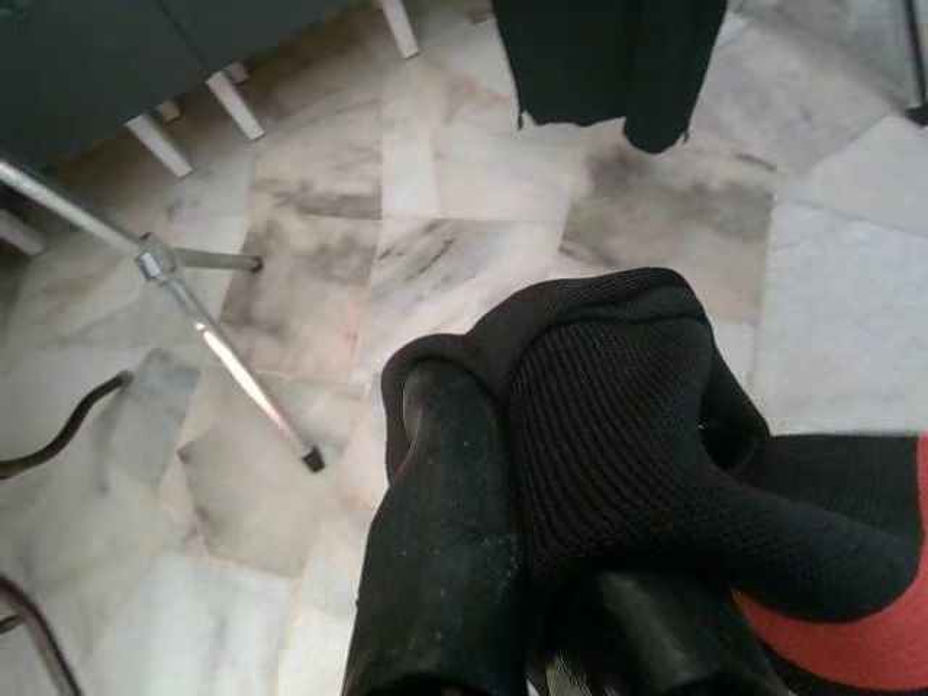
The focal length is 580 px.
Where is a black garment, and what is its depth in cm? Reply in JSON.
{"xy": [661, 51], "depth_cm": 66.3}
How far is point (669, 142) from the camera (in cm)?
77.1
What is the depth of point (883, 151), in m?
0.84
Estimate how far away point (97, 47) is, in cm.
93.4
